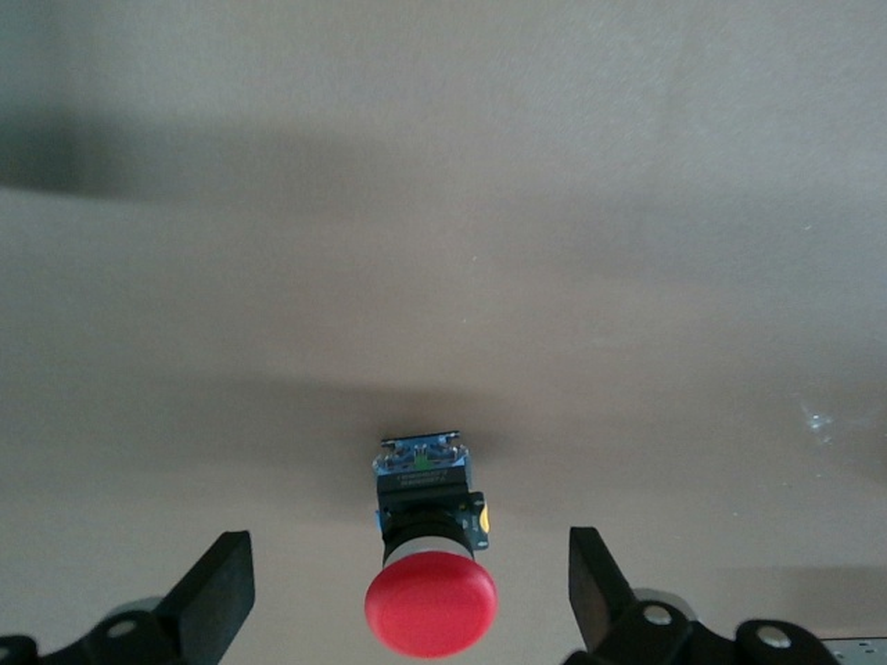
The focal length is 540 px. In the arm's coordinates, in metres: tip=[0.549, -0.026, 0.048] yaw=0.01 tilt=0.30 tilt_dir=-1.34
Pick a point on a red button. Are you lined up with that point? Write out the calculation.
Red button: at (433, 603)
Where the gripper would land: (414, 541)
Gap right in the image ≈ 0.005 m
Gap up in the image ≈ -0.009 m
Image right, in the arm's axes = (cos(yaw), sin(yaw)) = (cos(0.01), sin(0.01)) = (1.000, 0.010)
Image up, in the arm's axes = (-sin(yaw), cos(yaw)) = (-0.010, 1.000)
Move = gap right × image right + gap up × image up = 0.005 × (1.000, 0.010) + (-0.009) × (-0.010, 1.000) = (0.005, -0.009) m
Target = tip + move = (0.549, -0.026) + (0.005, -0.009) = (0.554, -0.035) m
Length of the move = √(0.005² + (-0.009)²) = 0.010 m
Lined up (within 0.02 m)? 0.010 < 0.02, so yes
